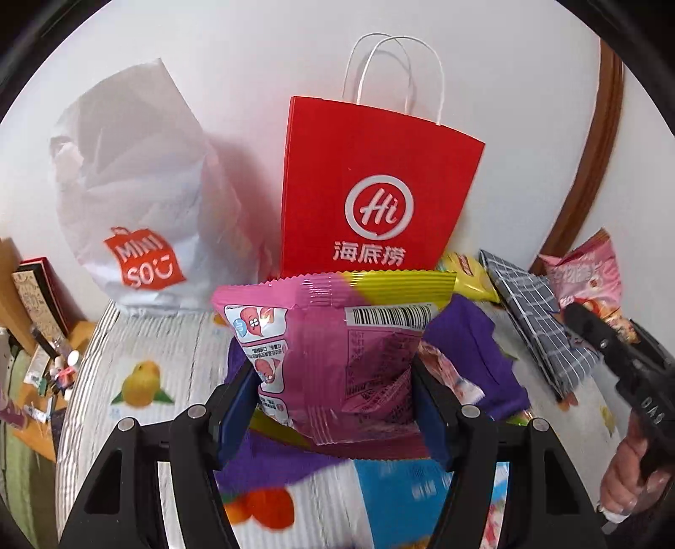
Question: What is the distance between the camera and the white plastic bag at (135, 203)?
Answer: around 17.7 cm

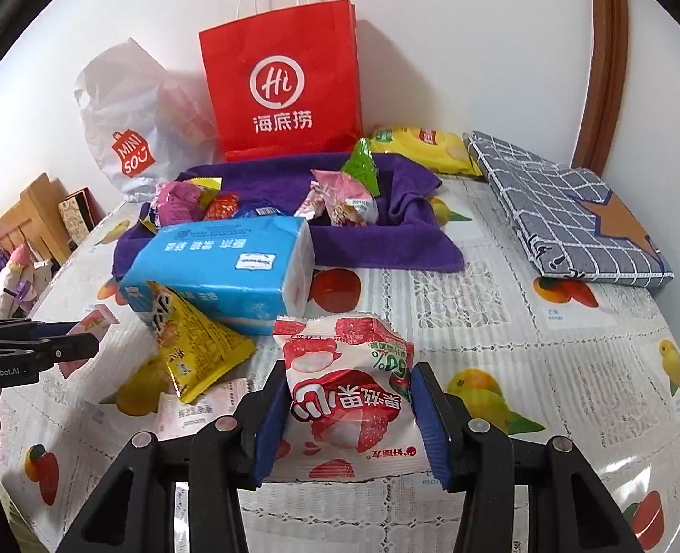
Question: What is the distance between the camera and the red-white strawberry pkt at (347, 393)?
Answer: around 9.4 cm

